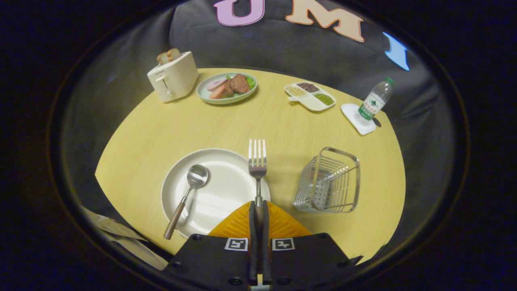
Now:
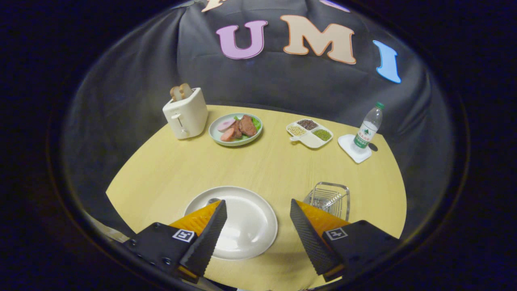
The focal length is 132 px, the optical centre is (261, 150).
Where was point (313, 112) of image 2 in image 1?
[315, 78]
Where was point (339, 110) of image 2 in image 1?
[343, 79]
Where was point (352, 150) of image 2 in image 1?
[355, 121]
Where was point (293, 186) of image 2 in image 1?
[291, 148]
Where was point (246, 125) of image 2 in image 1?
[239, 83]
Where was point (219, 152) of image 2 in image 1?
[207, 111]
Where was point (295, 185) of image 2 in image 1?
[292, 148]
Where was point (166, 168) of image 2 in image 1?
[149, 134]
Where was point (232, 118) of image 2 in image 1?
[224, 77]
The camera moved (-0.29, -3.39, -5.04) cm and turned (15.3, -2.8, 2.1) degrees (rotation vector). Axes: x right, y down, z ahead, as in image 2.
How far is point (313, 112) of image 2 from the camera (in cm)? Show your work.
Same point in image 1: (315, 78)
Lens distortion: too large to triangulate
Depth by eye ≈ 62.4 cm
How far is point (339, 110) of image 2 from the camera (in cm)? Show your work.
Same point in image 1: (343, 79)
Lens distortion: too large to triangulate
Depth by eye ≈ 55.7 cm
